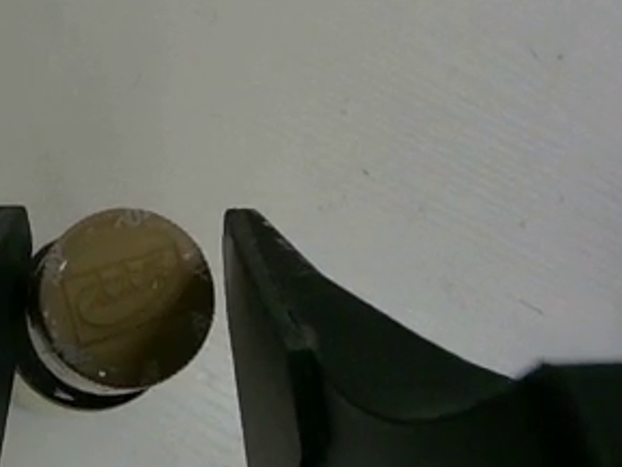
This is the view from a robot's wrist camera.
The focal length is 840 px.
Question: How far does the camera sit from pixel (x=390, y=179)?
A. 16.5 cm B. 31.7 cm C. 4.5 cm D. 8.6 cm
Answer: B.

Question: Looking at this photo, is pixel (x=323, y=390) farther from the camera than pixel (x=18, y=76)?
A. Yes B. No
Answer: B.

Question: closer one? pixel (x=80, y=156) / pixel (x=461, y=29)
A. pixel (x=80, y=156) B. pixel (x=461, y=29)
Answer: A.

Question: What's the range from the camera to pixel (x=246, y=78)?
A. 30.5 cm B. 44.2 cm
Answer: A.

